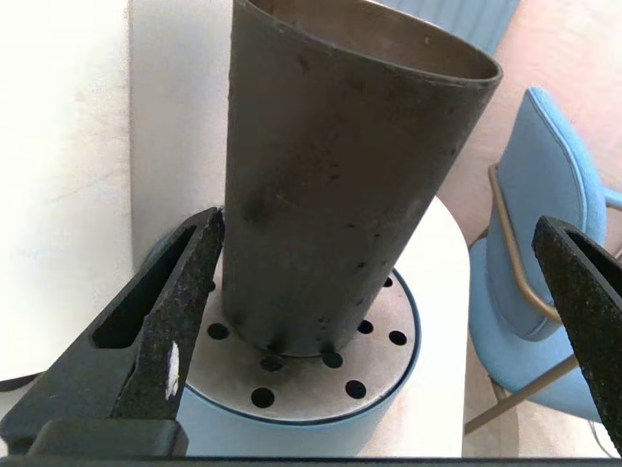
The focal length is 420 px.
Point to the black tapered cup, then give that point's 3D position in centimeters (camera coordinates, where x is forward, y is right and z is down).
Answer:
(342,181), at (10.9, 0.8, -1.4)

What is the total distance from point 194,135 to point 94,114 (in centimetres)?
4.8

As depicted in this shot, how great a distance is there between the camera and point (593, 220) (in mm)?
542

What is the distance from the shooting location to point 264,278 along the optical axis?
0.140 m

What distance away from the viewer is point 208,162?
7.61 inches

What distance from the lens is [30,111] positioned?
116mm

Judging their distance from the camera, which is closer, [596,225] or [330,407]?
[330,407]

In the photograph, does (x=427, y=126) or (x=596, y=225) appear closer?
(x=427, y=126)

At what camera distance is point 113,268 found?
0.536 feet

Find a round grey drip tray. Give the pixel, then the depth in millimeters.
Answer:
(316, 388), 155 millimeters

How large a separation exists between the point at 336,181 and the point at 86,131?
0.249ft

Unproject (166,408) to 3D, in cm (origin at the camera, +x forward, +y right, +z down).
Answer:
(8.5, -2.8, 3.5)

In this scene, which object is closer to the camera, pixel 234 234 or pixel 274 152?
pixel 274 152

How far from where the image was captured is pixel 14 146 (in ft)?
0.391

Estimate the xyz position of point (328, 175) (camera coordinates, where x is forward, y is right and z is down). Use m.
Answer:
(0.108, 0.005, -0.015)

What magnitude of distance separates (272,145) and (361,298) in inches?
2.57

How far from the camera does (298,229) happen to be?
122 millimetres

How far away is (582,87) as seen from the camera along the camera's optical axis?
98.8 cm

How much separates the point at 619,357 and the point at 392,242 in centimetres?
6.8
